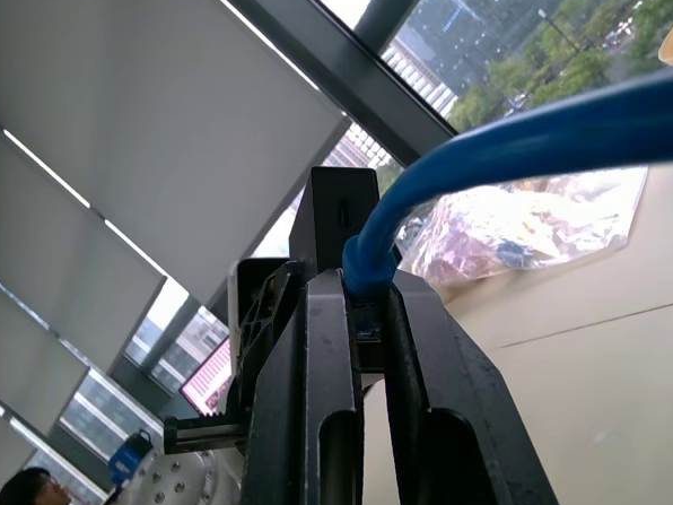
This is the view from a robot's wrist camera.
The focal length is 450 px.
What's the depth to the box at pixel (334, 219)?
Approx. 13.2 cm.

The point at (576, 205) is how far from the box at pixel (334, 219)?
Approx. 40.8 cm.

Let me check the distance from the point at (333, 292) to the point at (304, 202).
Approx. 6.5 cm.

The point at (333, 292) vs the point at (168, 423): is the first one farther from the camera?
No.

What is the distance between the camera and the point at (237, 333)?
Approx. 20.1 cm.

